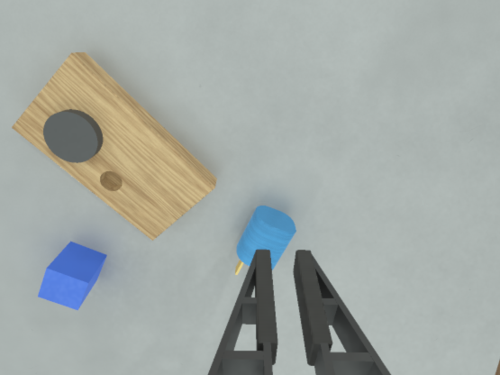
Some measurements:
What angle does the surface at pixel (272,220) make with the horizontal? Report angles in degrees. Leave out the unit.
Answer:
90
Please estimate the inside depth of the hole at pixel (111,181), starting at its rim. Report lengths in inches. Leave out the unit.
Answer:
0.3
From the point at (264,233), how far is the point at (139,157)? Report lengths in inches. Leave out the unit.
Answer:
3.2
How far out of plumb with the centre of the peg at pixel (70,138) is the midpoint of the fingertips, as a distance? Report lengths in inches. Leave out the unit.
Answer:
4.6
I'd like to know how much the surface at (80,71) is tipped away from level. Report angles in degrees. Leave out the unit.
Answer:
0
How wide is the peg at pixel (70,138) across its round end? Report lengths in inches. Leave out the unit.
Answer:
1.1
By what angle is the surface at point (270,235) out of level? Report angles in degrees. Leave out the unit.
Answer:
1
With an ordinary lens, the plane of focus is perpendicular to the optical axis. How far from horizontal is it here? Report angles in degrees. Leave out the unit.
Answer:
27
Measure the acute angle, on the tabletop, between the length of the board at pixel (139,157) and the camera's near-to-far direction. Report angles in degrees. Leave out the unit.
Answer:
40
